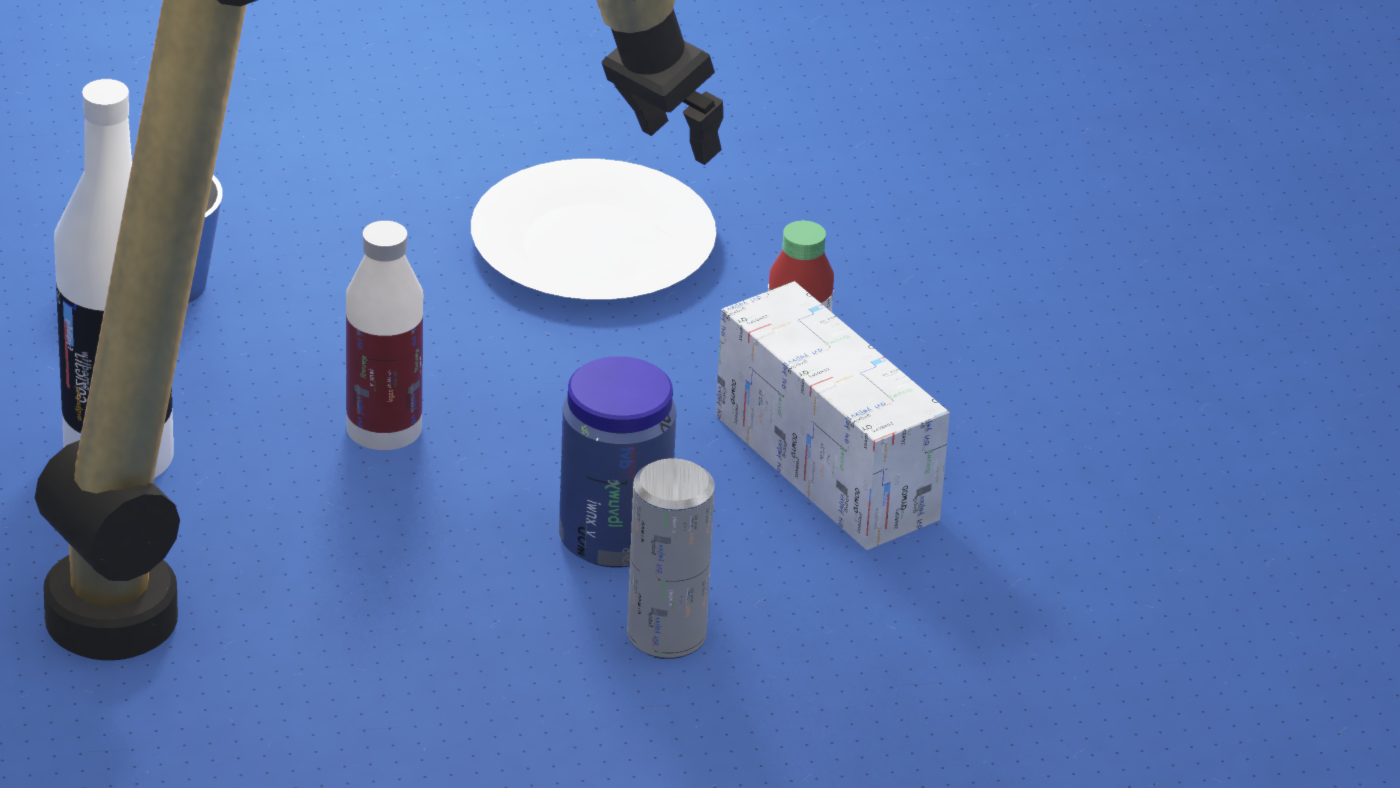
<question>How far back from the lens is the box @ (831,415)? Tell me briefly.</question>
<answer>Measured from the camera, the box @ (831,415) is 11.0 ft away.</answer>
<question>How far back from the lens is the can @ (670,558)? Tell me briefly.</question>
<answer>Measured from the camera, the can @ (670,558) is 10.5 ft away.</answer>
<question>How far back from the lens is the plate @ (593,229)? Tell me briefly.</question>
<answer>Measured from the camera, the plate @ (593,229) is 12.0 ft away.</answer>
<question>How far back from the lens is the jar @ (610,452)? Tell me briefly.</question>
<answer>Measured from the camera, the jar @ (610,452) is 10.7 ft away.</answer>
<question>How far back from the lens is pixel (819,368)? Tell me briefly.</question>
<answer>Measured from the camera, pixel (819,368) is 11.0 ft away.</answer>
